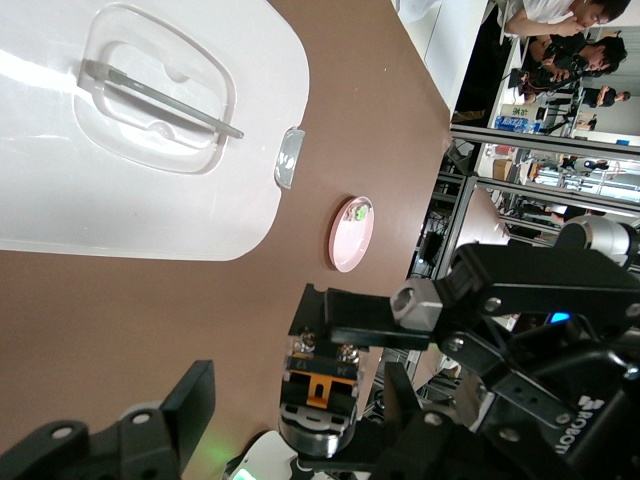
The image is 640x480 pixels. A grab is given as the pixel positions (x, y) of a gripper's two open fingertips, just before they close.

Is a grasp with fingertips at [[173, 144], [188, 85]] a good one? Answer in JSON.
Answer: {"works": true}

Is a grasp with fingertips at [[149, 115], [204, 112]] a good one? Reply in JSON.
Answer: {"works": false, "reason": "finger_hits_object"}

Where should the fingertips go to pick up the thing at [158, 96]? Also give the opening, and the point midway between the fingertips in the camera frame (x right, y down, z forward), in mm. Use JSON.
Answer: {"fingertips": [[166, 130], [178, 92]], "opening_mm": 28, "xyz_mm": [-106, -94, 272]}

